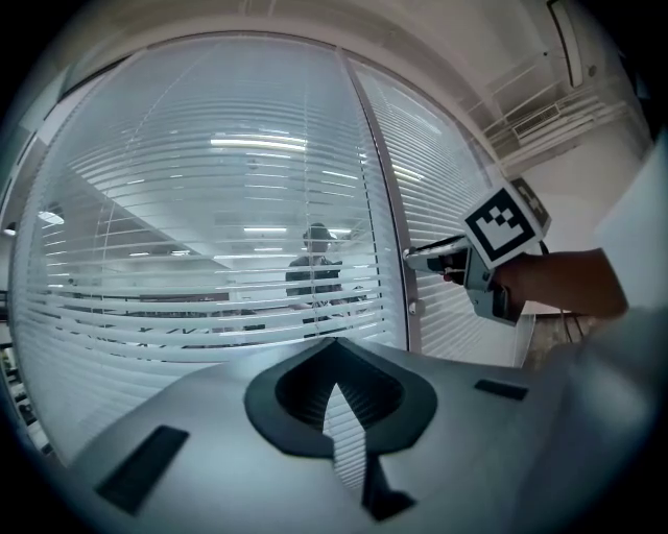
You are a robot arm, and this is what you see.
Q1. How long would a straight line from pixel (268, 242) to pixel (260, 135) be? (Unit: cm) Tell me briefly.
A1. About 20.2 cm apart.

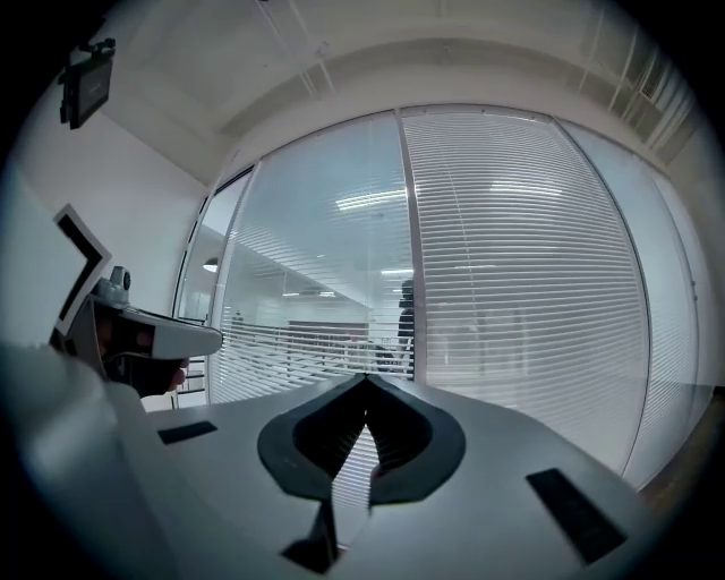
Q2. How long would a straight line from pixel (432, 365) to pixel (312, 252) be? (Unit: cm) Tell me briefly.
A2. About 57.9 cm apart.

